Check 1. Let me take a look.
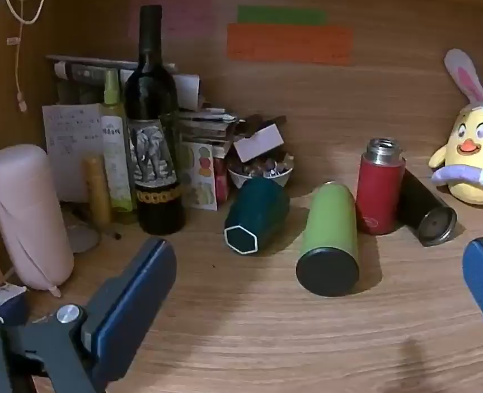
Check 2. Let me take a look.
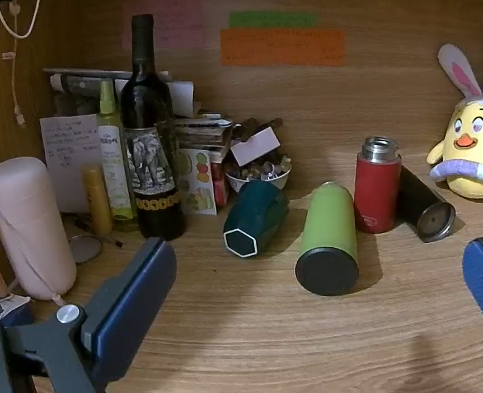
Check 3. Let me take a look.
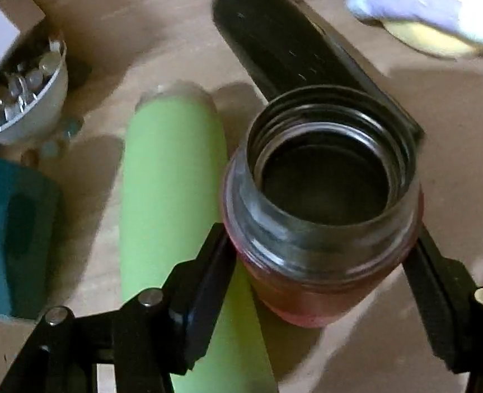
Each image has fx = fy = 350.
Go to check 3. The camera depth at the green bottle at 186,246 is 14.3 cm.
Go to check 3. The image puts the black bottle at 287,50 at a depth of 20.0 cm.
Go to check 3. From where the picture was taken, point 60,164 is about 25.1 cm away.
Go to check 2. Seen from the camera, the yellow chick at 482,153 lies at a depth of 43.3 cm.
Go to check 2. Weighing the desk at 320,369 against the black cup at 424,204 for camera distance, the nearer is the desk.
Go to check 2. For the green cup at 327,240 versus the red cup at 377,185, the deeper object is the red cup.
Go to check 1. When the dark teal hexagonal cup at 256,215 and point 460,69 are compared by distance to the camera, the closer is the dark teal hexagonal cup at 256,215.
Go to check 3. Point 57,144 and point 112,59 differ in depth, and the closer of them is point 57,144.
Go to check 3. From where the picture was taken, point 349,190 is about 10.0 cm away.
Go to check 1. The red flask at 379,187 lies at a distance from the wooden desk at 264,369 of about 27.2 cm.
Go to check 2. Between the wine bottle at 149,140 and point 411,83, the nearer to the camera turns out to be the wine bottle at 149,140.
